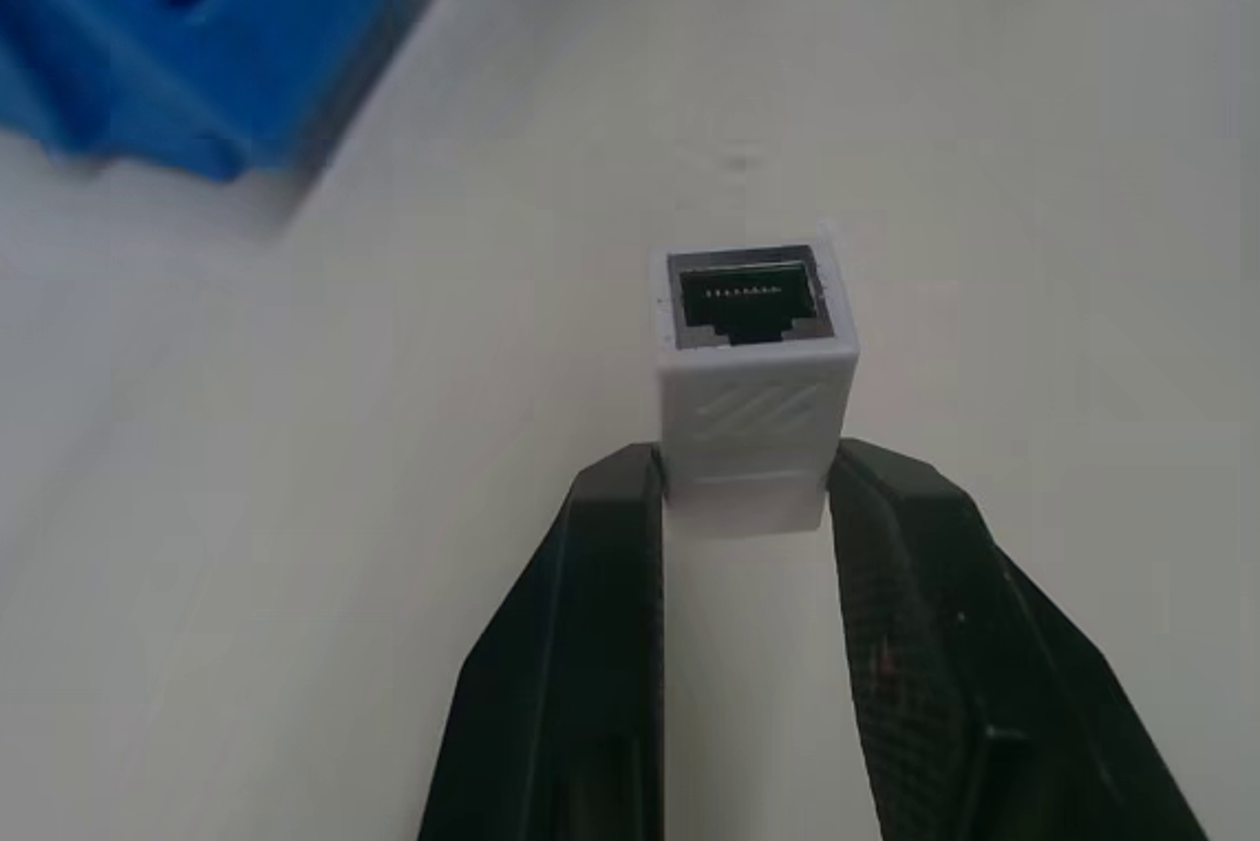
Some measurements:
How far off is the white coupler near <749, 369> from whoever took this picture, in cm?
I'd estimate 8.3 cm.
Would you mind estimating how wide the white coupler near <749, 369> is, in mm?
roughly 19 mm
